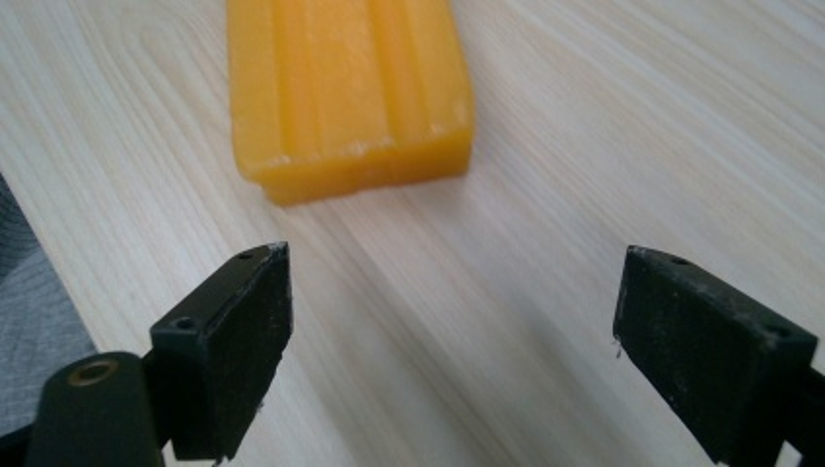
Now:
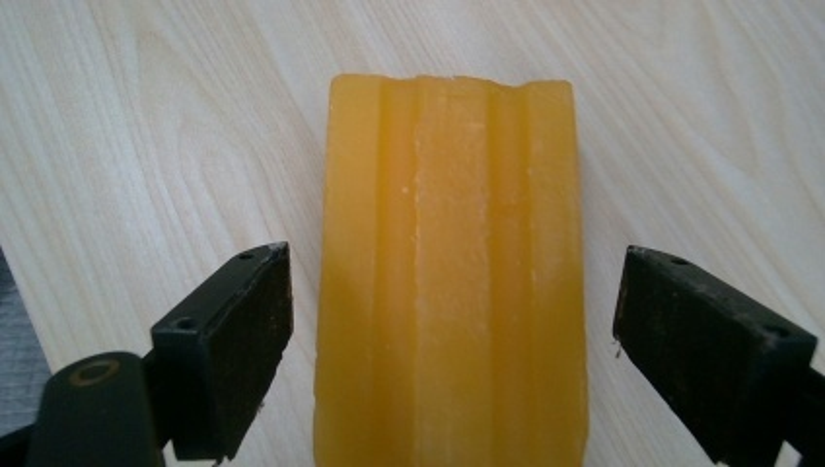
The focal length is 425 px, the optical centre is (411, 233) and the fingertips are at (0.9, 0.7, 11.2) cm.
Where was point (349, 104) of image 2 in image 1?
out of view
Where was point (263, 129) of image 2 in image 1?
[188, 3]
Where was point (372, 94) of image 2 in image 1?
out of view
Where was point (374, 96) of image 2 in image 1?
out of view
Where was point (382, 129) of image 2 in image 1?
out of view
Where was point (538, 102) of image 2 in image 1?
out of view
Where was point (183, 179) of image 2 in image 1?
[127, 52]
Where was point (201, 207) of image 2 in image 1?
[145, 68]
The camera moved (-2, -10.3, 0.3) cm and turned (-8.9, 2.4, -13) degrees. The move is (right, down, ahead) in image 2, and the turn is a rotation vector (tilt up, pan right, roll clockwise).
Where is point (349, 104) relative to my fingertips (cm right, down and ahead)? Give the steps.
In image 1: out of view, so can't triangulate
Estimated depth ≈ 12.1 cm
Right of the camera = (x - centre x) × depth / focal length = (349 - 411) × 12.1 / 425 = -1.8 cm
Down from the camera = (y - centre y) × depth / focal length = (104 - 233) × 12.1 / 425 = -3.7 cm
From the fingertips = (right, down, depth) - fingertips = (-1.8, -3.7, 12.1) - (0.9, 0.7, 11.2) = (-2.7, -4.4, 0.9) cm
Is that point where the fingertips would close? no
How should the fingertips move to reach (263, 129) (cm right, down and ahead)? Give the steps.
In image 1: (188, 3)
Lens distortion: small
Without the rotation = (188, 3) rotated by (8.9, -2.4, 13) degrees = (211, -153)
Parallax in y = -153 - 129 = -282 px
Pixels from centre = -153 - 233 = -386 px
Depth = (focal length × move down - pixels from centre × move ahead) / parallax = (425 × (-10.3) - (-386) × 0.3) / (-282) = (-4377.5 - (-115.8)) / (-282) = -4261.7 / (-282) = 15.1 cm
Right of the camera = (x - centre x) × depth / focal length = (263 - 411) × 15.1 / 425 = -5.3 cm
Down from the camera = (y - centre y) × depth / focal length = (129 - 233) × 15.1 / 425 = -3.7 cm
From the fingertips = (right, down, depth) - fingertips = (-5.3, -3.7, 15.1) - (0.9, 0.7, 11.2) = (-6.2, -4.4, 3.9) cm
Is that point where the fingertips would close? no
